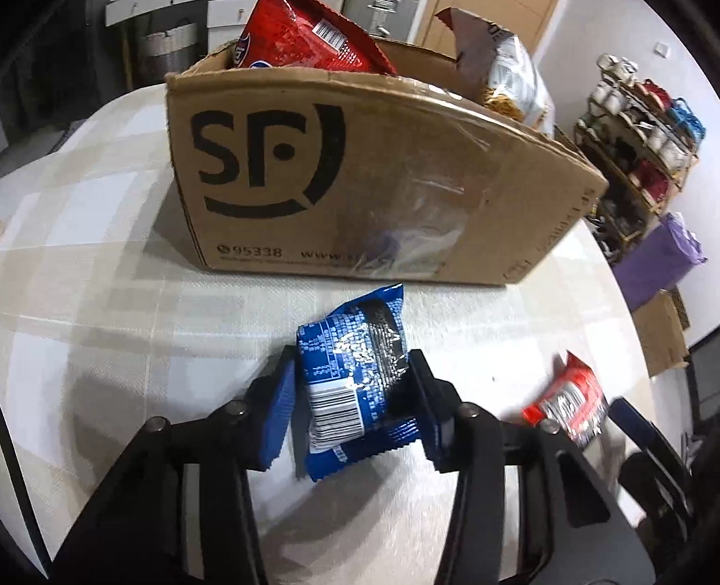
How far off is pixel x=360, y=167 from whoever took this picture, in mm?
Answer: The depth is 98mm.
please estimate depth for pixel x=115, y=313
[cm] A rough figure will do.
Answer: 12cm from the camera.
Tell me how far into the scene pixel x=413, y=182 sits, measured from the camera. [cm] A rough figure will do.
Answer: It's roughly 11cm from the lens.
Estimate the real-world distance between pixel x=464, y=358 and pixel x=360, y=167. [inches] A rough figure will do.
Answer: My estimate is 5in.
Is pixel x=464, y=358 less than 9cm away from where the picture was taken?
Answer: No.
